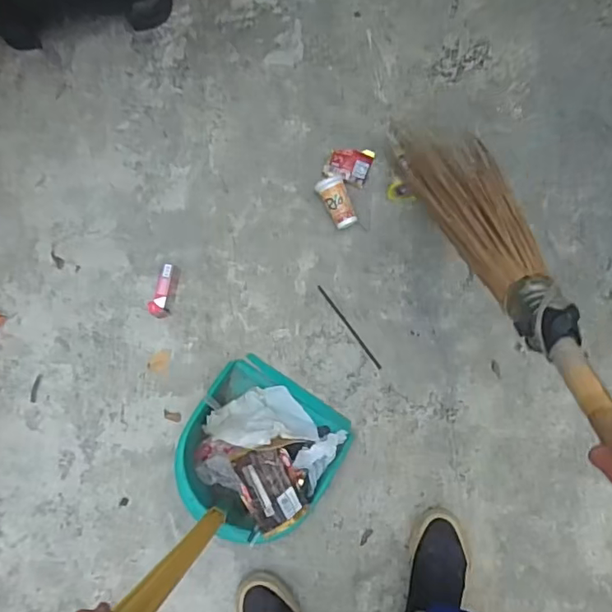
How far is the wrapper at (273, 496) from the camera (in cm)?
90.5
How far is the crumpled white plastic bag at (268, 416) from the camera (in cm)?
94.1
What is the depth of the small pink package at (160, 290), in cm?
99.8
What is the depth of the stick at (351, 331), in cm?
101.2
